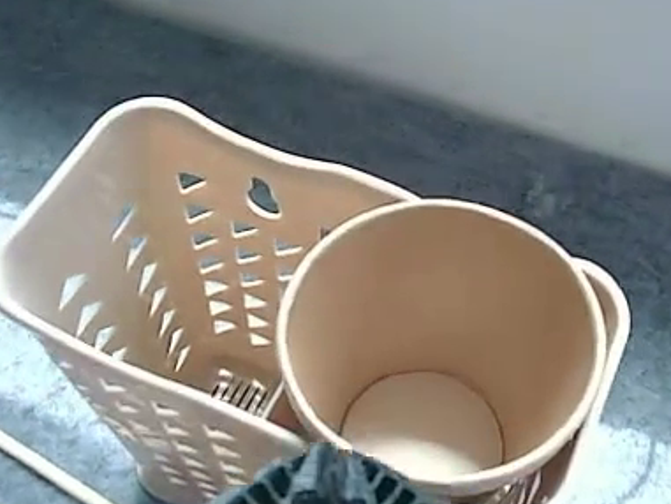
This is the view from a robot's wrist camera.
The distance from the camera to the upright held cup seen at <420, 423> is 24 cm.
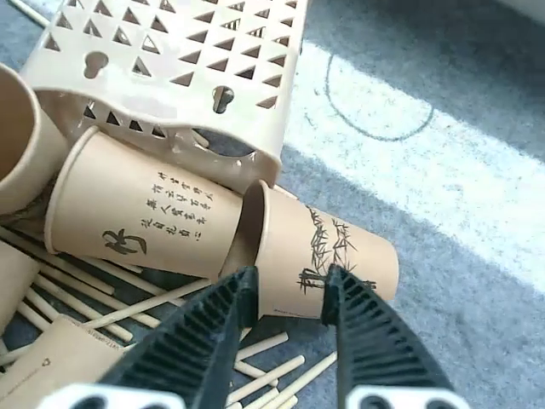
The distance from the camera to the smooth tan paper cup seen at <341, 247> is 20 cm.
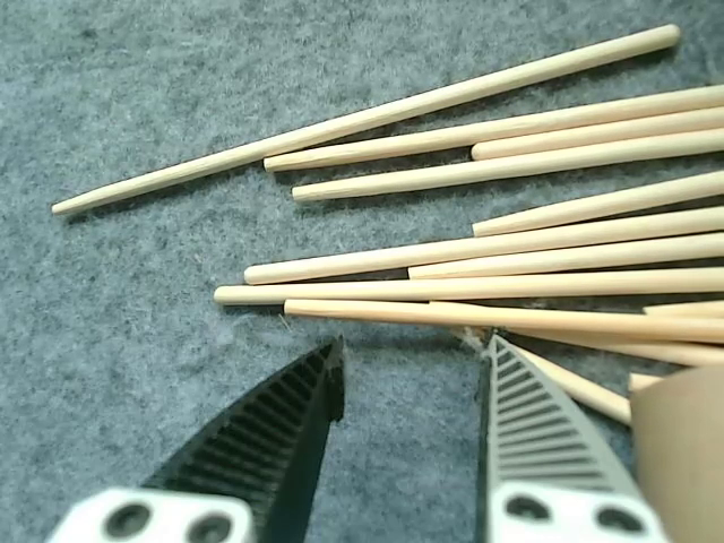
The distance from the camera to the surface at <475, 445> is 13 cm.
